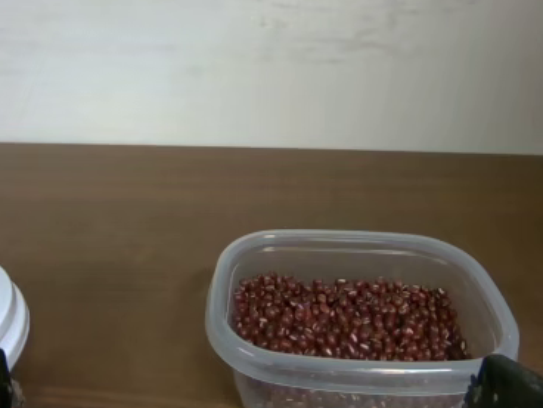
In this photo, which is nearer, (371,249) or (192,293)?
(371,249)

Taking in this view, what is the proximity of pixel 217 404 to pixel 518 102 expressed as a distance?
51.8cm

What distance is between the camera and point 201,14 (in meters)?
0.547

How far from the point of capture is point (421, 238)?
12.39 inches

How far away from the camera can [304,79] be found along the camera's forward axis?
584mm

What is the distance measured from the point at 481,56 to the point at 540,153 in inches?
6.25

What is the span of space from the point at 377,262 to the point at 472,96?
36.9cm

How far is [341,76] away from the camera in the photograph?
1.911ft

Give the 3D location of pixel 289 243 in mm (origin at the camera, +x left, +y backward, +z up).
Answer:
(-12, -315, -25)

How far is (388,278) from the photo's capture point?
0.321 m

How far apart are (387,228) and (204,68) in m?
0.291

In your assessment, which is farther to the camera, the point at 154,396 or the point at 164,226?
the point at 164,226

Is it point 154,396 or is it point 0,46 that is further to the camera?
point 0,46

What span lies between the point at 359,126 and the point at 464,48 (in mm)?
148

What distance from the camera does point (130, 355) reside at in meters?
0.318

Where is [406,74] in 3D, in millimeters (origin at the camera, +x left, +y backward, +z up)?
(-161, -582, 155)

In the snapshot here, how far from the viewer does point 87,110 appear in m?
0.602

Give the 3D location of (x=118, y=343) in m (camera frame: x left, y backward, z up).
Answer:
(0.106, -0.327, -0.096)

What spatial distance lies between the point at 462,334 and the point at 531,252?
0.202 m

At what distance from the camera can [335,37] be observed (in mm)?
561

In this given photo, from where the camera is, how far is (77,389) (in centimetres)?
29.2

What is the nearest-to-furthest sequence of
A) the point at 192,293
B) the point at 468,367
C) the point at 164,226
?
the point at 468,367
the point at 192,293
the point at 164,226

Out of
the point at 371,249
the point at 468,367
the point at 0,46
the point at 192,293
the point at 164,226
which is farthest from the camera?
the point at 0,46
